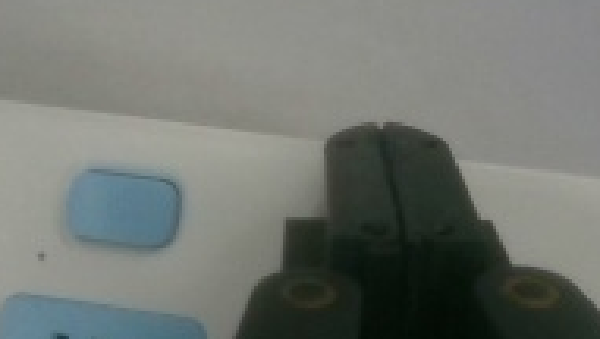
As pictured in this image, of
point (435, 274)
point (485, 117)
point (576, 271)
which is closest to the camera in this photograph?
point (435, 274)

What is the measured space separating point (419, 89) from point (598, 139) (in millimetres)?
38

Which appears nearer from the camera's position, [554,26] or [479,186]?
[479,186]

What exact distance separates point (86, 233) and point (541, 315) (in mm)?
74

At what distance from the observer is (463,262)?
77 millimetres

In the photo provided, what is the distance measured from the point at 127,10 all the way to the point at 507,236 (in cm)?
9.1

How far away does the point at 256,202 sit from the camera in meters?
0.113

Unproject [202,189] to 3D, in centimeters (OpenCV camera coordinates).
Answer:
(-1.6, 0.3, 11.3)

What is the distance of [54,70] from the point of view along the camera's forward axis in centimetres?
14.6

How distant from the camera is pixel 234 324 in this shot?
111 millimetres

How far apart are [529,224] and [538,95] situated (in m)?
0.040

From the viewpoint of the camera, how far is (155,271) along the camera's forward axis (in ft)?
0.369

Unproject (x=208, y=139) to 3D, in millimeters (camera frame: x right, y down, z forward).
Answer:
(-15, -5, 114)

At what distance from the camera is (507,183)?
0.112 metres

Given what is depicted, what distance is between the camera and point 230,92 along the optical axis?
0.144 metres

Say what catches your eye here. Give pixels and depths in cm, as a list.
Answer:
- strip (1,149): 11.5 cm

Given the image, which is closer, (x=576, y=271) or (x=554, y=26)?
(x=576, y=271)

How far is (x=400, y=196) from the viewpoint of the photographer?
84 millimetres
